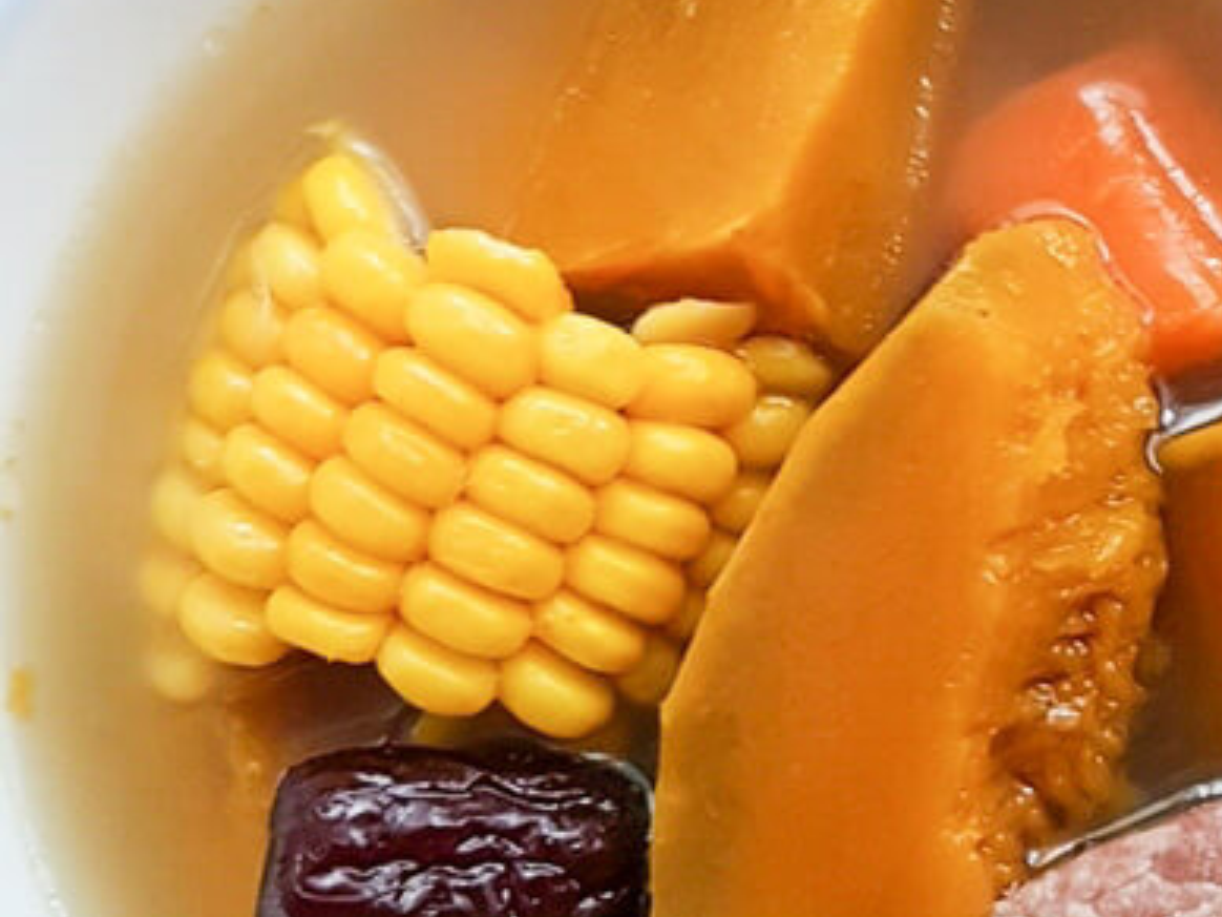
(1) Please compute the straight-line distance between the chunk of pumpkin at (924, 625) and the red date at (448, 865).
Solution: Roughly 0.049 m
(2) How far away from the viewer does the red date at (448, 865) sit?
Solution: Roughly 0.351 m
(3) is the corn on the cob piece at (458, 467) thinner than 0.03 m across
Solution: No
